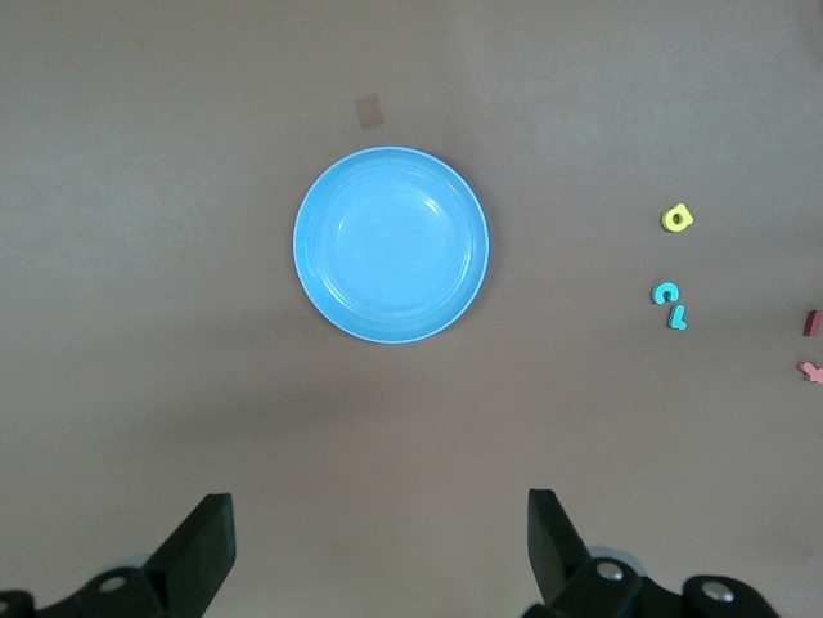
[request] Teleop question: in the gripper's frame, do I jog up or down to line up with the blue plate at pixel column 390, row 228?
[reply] It's up in the gripper's frame.
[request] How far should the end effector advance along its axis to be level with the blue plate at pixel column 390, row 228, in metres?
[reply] Roughly 0.363 metres ahead of the tips.
